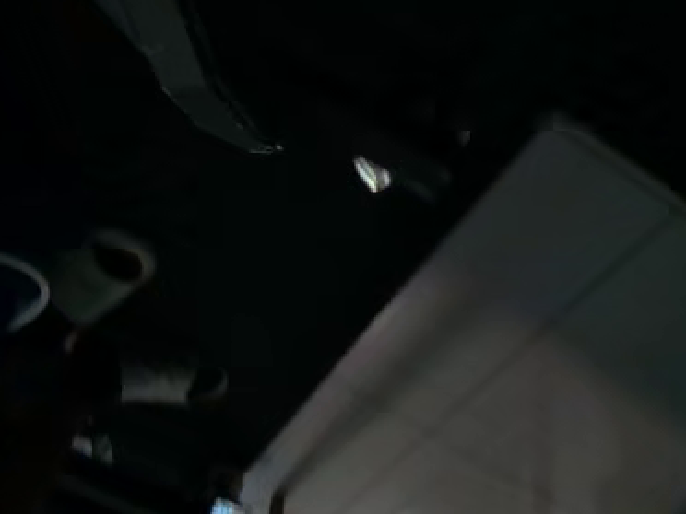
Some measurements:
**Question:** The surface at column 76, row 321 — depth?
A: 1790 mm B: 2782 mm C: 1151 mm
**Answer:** C

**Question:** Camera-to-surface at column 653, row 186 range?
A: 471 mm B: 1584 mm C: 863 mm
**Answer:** C

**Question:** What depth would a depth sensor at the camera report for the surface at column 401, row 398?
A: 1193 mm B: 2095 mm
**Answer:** A

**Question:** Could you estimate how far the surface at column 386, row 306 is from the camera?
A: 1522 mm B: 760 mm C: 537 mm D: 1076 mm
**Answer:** D

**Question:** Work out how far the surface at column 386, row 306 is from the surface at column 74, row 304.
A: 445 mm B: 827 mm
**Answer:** A

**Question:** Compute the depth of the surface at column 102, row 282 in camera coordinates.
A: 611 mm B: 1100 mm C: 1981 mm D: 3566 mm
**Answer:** B

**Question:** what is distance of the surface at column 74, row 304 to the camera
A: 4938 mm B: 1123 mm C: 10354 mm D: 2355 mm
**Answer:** B

